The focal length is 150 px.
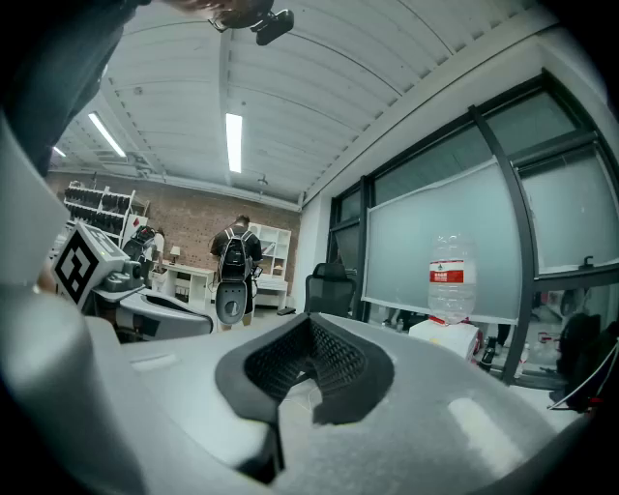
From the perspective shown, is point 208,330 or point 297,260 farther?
point 297,260

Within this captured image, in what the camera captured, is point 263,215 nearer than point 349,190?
No

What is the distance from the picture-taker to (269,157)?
2.232m

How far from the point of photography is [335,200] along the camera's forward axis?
2.862 m

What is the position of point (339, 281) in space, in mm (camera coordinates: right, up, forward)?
(300, -384, 1423)

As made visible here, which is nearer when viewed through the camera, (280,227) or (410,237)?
(410,237)

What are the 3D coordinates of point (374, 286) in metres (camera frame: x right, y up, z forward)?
(0.793, -0.529, 1.666)

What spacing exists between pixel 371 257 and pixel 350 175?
1.301m

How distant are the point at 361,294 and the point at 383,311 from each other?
0.359 meters

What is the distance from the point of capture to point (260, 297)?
119.49 inches

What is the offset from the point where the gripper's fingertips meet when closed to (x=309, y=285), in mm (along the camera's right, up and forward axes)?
(6, -382, 1367)

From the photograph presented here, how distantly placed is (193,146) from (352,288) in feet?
10.411

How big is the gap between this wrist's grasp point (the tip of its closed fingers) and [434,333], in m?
0.737

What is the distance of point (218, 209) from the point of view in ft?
9.753

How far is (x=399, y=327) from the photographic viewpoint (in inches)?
50.75

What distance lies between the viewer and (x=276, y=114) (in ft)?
4.733

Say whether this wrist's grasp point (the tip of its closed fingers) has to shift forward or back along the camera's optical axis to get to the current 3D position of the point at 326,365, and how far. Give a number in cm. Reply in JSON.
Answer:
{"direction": "back", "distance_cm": 3.3}

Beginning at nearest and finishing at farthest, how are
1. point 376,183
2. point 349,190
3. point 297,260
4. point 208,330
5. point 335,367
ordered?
point 335,367 < point 208,330 < point 376,183 < point 349,190 < point 297,260

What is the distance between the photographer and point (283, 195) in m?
3.473

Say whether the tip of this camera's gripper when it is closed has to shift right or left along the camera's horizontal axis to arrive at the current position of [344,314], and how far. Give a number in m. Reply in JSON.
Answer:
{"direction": "right", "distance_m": 0.332}

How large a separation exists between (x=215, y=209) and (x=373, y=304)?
3573mm

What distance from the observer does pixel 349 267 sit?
84.68 inches

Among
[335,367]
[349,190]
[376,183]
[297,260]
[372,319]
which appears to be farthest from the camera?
[297,260]

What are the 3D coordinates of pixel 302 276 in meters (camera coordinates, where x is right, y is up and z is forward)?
(-0.158, -0.657, 2.909)

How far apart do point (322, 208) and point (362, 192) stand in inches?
36.26

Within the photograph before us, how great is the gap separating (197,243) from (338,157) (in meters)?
3.267

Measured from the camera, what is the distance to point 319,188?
8.919ft
